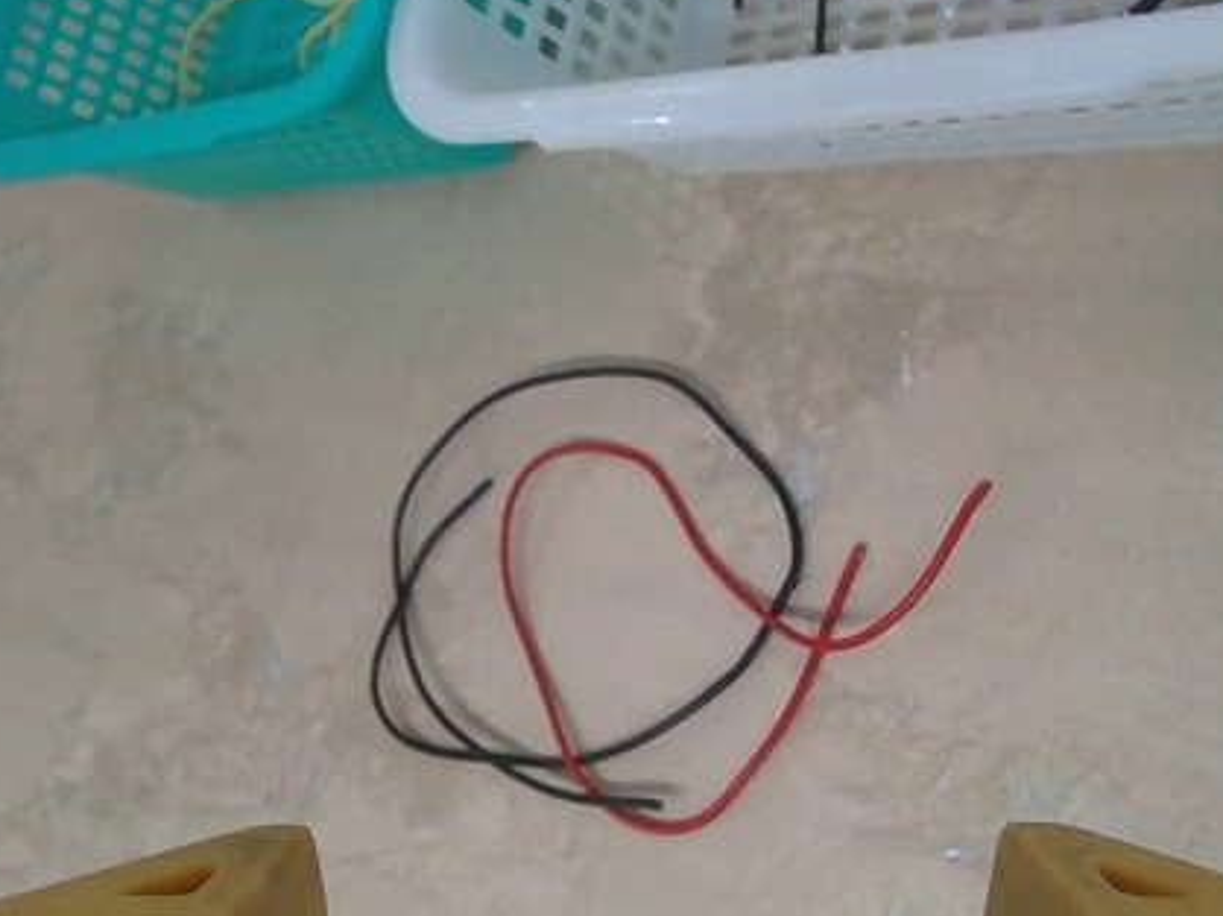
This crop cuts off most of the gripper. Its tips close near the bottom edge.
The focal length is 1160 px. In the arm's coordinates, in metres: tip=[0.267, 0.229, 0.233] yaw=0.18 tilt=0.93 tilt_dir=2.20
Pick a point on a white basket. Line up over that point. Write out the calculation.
White basket: at (569, 19)
Where the gripper would land: (1130, 869)
Offset right in the image ≈ -0.120 m
Offset up in the image ≈ 0.250 m
Image right, in the arm's axes = (cos(yaw), sin(yaw)) = (cos(0.18), sin(0.18)) = (0.984, 0.179)
Image up, in the arm's axes = (-sin(yaw), cos(yaw)) = (-0.179, 0.984)
Move = offset right * image right + offset up * image up = -0.120 * (0.984, 0.179) + 0.250 * (-0.179, 0.984) = (-0.163, 0.225) m
Target = tip + move = (0.267, 0.229) + (-0.163, 0.225) = (0.104, 0.454) m
Length of the move = sqrt((-0.163)^2 + 0.225^2) = 0.278 m
Already lined up (within 0.02 m)? 0.278 >= 0.02, so no
